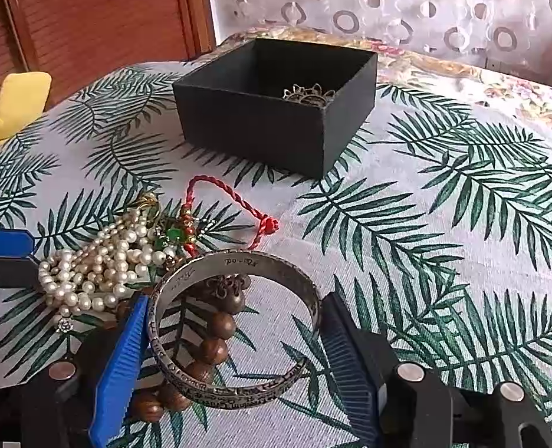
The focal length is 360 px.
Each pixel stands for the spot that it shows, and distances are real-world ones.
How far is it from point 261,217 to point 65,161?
8.45 inches

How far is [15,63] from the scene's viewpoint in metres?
0.714

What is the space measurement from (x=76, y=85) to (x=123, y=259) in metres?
0.972

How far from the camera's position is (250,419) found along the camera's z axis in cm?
14.0

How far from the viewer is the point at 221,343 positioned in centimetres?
15.7

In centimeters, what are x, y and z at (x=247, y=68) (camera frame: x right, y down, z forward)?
(-2.6, -15.2, 33.2)

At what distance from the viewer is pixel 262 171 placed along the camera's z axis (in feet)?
0.868

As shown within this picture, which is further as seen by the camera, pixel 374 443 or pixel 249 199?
pixel 249 199

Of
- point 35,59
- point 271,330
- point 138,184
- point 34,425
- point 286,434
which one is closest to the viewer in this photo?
point 34,425

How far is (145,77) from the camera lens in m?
0.443

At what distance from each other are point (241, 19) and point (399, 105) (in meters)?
2.174

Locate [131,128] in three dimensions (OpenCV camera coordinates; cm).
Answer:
(-14.4, -9.5, 33.4)

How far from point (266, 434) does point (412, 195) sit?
0.174 m

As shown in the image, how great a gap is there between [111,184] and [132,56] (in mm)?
1032

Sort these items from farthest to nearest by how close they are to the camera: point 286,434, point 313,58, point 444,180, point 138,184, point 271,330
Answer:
point 313,58 > point 138,184 > point 444,180 > point 271,330 > point 286,434

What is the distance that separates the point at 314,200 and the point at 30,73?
0.644m

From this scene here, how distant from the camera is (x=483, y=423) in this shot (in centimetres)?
6.6

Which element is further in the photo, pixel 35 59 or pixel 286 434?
pixel 35 59

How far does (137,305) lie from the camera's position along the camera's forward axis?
0.105 meters

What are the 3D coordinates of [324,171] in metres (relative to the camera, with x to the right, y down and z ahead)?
(0.034, -0.036, 0.246)

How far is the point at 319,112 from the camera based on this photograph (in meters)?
0.212

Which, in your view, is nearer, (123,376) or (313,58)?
(123,376)

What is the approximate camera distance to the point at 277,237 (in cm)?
21.6
